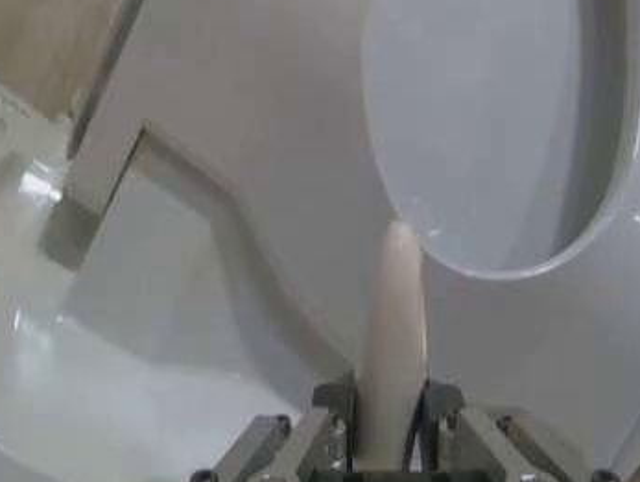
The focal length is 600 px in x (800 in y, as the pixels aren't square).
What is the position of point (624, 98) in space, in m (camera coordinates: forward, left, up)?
(0.405, -0.215, 0.075)

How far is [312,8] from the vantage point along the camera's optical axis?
31.3 centimetres

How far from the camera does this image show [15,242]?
0.340m

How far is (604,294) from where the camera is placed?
0.362 metres

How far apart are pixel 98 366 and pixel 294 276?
4.42 inches

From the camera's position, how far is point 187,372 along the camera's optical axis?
35.9 centimetres

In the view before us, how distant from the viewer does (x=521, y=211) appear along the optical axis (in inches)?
17.47

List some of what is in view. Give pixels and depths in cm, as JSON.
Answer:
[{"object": "handle", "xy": [393, 327], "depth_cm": 17.3}]

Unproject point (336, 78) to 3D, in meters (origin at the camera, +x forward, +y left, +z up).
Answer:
(0.320, -0.008, 0.066)

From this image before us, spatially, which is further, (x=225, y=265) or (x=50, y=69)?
(x=50, y=69)

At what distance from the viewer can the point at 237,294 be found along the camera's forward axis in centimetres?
36.0

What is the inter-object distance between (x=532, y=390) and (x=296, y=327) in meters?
0.150

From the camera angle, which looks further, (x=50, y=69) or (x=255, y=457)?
(x=50, y=69)

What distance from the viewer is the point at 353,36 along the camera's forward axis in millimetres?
318

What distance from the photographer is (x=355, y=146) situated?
32.9 centimetres

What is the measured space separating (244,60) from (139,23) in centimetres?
5.4

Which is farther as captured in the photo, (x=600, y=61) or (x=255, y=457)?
(x=600, y=61)

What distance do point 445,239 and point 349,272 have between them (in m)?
0.093
